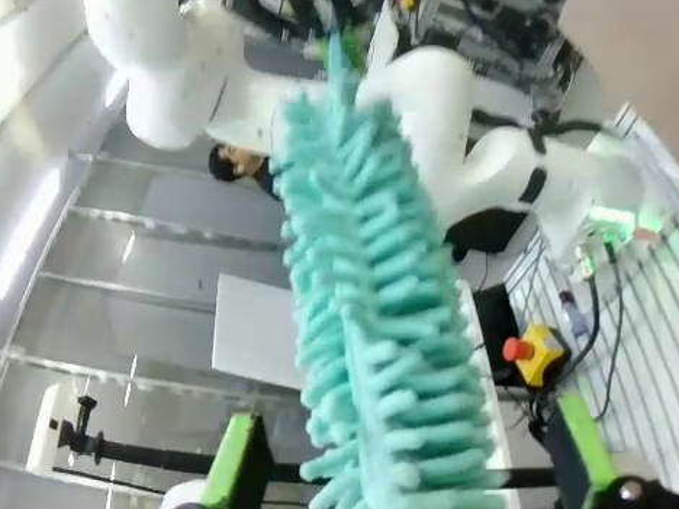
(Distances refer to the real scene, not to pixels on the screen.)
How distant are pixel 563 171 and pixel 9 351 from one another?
131.36 inches

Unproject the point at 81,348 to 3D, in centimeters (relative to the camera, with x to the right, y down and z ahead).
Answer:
(-167.7, 60.4, 310.9)

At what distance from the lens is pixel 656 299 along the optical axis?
0.71 m

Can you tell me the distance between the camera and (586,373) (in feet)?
2.70

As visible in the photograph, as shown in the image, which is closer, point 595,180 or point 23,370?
point 595,180

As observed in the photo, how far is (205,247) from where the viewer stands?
3.78 m

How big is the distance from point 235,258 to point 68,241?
1.25 meters

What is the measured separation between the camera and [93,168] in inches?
152.36

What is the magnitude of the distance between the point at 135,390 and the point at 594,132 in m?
2.93

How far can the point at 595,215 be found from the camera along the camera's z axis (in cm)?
82.2

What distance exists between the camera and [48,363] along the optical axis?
9.742 feet

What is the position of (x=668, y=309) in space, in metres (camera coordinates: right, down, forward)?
(0.491, 0.081, 0.678)

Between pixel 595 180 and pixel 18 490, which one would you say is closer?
pixel 595 180

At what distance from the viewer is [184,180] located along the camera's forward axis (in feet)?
13.50

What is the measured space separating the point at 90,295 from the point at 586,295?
3.24 m

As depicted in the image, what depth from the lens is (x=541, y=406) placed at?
2.987ft

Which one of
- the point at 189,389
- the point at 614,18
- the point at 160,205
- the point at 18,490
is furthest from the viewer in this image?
the point at 160,205
